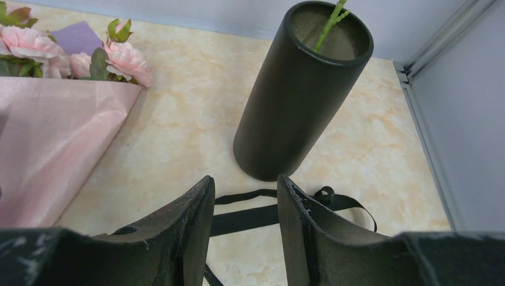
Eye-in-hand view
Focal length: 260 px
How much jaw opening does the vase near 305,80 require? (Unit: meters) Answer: Approximately 0.077 meters
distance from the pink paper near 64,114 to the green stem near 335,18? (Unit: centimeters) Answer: Approximately 29.5 centimeters
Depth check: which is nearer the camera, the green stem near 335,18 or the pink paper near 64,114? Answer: The green stem
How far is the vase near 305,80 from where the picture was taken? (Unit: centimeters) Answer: Approximately 19.1 centimeters
